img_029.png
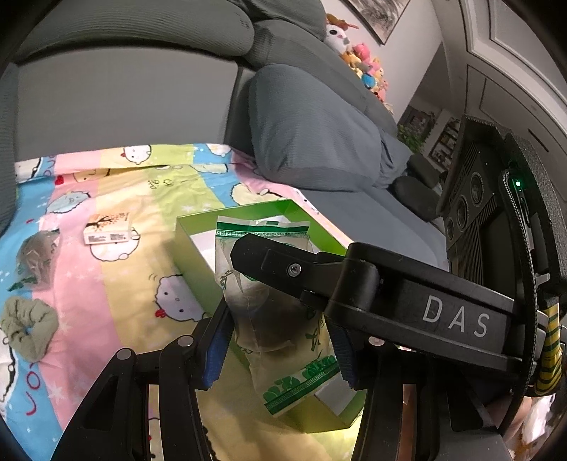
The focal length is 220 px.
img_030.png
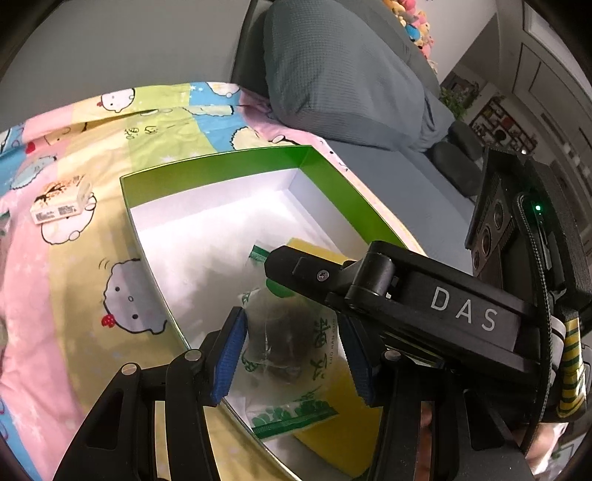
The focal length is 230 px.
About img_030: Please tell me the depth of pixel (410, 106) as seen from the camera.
I'd say 0.572 m.

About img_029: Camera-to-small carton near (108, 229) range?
The camera is 0.229 m from the small carton near (108, 229).

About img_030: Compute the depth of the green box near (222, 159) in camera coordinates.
Its depth is about 0.179 m.

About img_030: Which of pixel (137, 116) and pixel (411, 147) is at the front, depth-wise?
Pixel (137, 116) is nearer the lens.

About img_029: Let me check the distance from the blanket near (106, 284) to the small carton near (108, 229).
Close to 0.077 m.

